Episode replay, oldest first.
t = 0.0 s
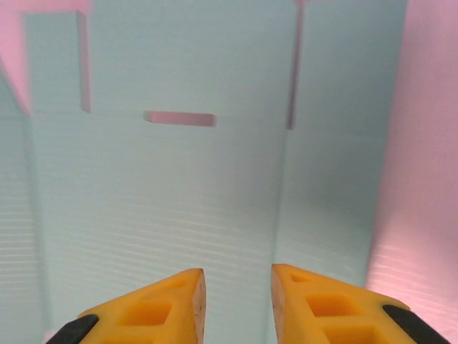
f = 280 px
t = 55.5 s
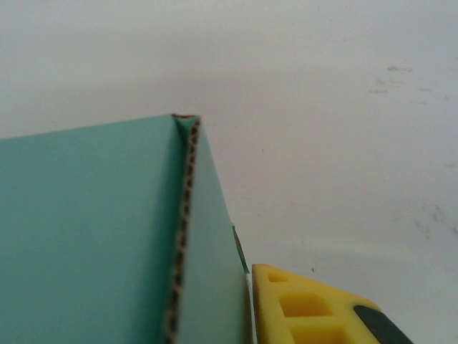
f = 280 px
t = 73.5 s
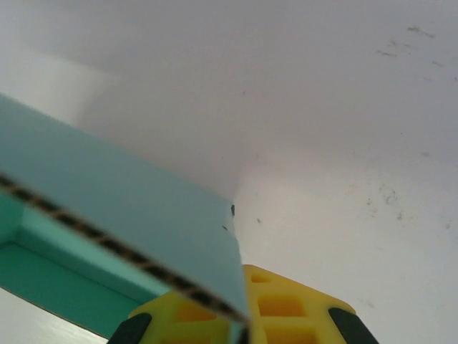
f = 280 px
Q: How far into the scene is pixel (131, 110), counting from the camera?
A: 22.7cm.
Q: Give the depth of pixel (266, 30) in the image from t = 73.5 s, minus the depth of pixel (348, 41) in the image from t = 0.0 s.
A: 11.0cm.
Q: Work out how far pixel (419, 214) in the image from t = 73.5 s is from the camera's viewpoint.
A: 20.7cm.
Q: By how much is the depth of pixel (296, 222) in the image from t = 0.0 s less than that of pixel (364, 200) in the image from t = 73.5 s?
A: 7.7cm.
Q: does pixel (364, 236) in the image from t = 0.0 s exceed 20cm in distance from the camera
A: No.
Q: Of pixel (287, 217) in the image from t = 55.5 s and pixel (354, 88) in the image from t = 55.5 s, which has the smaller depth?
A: Pixel (287, 217) in the image from t = 55.5 s.
